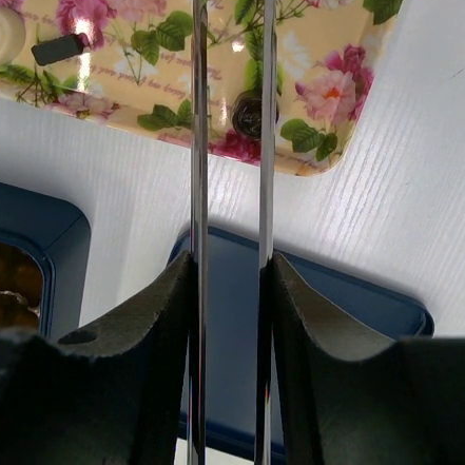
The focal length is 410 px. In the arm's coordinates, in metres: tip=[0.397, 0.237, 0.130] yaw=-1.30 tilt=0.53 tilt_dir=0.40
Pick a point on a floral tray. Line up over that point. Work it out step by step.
Floral tray: pixel (338, 5)
Going straight down, the gripper lands at: (247, 179)
Error right in the image ≈ 0.046 m
Error up in the image ≈ 0.096 m
Image right, in the arm's axes = (cos(yaw), sin(yaw)) = (cos(-1.30), sin(-1.30)) = (0.267, -0.964)
Image up, in the arm's axes = (-sin(yaw), cos(yaw)) = (0.964, 0.267)
Move = error right * image right + error up * image up = 0.046 * (0.267, -0.964) + 0.096 * (0.964, 0.267) = (0.105, -0.019) m
New position = tip + move = (0.397, 0.237) + (0.105, -0.019) = (0.502, 0.218) m
Distance to move = sqrt(0.105^2 + (-0.019)^2) = 0.107 m
Already lined up (within 0.02 m)? 0.107 >= 0.02, so no
